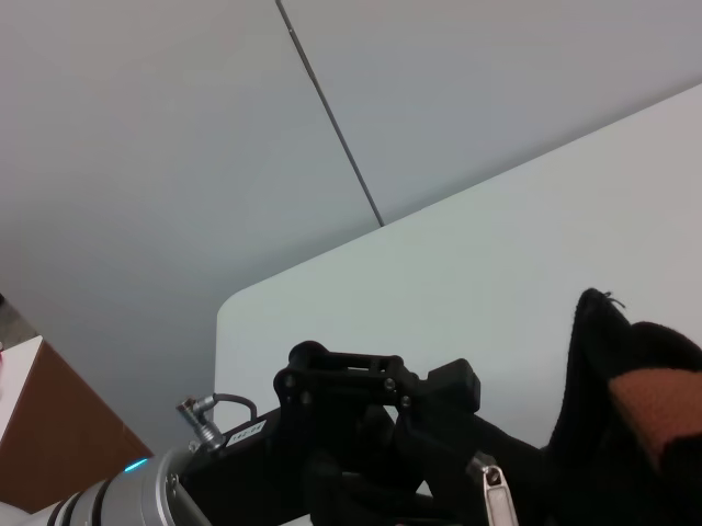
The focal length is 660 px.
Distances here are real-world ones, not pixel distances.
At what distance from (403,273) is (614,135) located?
244 millimetres

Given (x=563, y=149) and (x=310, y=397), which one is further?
(x=563, y=149)

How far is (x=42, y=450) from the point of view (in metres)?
1.081

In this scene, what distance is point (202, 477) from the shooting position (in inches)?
10.56

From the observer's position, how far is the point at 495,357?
47.7cm

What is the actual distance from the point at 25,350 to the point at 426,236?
0.895 m

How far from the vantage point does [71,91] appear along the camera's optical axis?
22.85 inches

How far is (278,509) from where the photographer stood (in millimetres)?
275

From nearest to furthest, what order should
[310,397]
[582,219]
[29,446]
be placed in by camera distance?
1. [310,397]
2. [582,219]
3. [29,446]

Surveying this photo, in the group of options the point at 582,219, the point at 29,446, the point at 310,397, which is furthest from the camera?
the point at 29,446

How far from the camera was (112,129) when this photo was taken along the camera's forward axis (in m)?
0.604

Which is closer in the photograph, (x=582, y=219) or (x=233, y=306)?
(x=582, y=219)

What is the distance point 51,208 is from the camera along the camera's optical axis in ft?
2.103

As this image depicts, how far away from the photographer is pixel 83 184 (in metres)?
0.631

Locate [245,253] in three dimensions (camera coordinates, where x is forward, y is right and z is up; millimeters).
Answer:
(691, -118, 11)

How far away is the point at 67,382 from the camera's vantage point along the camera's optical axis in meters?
1.207

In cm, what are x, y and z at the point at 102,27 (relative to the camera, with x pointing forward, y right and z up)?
(55.5, -21.2, 19.6)

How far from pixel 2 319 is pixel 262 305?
224.0cm

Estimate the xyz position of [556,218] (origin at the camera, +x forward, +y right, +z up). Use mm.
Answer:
(572, 170, 40)

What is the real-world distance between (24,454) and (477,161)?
0.842m

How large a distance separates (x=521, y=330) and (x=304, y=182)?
27.1cm

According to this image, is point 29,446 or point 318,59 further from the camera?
point 29,446

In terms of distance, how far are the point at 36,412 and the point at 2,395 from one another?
65 mm
